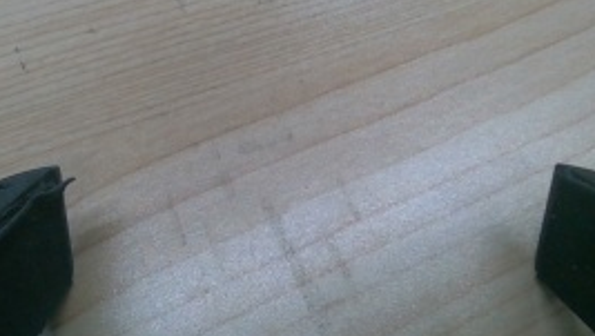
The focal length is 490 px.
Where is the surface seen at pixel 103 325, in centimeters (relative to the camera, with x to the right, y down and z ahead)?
(-3.8, 3.1, 9.1)

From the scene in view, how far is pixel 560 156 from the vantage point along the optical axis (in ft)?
0.38

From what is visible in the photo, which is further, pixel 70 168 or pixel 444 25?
pixel 444 25

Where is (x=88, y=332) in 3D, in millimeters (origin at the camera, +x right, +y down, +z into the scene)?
(-40, 32, 90)

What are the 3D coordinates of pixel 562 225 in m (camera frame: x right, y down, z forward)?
(0.042, 0.009, 0.081)

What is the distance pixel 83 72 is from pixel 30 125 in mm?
18

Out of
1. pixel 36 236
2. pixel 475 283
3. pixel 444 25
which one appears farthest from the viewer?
pixel 444 25

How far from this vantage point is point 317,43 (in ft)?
0.41

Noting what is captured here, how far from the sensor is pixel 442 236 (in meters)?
0.10

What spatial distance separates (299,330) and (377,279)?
1.9 cm

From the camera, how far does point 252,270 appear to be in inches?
3.85

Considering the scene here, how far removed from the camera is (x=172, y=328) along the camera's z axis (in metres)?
0.09

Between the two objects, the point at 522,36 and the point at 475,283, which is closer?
the point at 475,283

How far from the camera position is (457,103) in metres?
0.12

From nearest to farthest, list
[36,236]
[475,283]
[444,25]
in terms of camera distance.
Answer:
[36,236]
[475,283]
[444,25]

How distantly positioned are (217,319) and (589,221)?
6.5 centimetres

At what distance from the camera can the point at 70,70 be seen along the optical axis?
11.4 cm

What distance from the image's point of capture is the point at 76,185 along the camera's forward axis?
0.10 metres

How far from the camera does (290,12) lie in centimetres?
12.7

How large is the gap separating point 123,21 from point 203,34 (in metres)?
0.02

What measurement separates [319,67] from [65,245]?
71mm

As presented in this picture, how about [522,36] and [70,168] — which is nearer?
[70,168]

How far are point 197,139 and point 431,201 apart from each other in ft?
0.18
